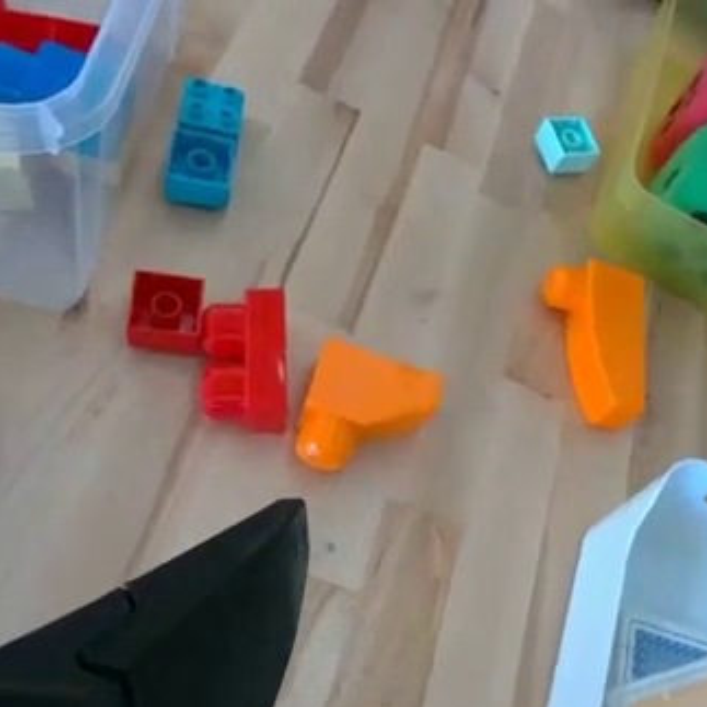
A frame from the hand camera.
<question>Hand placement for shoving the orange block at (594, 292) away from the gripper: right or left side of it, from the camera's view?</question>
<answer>Left.</answer>
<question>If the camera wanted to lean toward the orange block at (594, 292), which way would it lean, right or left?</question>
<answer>Right.</answer>
